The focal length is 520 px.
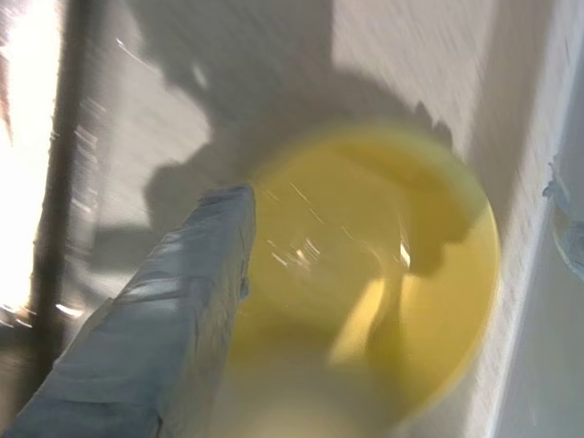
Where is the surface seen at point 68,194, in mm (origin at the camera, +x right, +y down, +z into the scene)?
(-153, -17, 393)

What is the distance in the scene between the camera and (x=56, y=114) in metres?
0.386

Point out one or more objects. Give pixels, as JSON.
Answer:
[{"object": "yellow-green bowl", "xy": [372, 264]}, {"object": "worktop", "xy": [421, 49]}]

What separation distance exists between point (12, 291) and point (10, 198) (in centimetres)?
6.4

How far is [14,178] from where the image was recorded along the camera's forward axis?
385 millimetres

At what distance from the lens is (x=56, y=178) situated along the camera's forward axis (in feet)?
1.283

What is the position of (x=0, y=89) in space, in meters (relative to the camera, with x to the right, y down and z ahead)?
(-0.188, -0.084, 0.377)

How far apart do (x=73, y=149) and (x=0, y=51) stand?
0.238ft

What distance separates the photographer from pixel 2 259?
15.24 inches

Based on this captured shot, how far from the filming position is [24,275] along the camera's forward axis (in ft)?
1.283

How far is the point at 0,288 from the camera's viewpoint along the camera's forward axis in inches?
15.27

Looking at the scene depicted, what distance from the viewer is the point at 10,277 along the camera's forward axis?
0.389m

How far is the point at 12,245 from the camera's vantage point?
15.26 inches
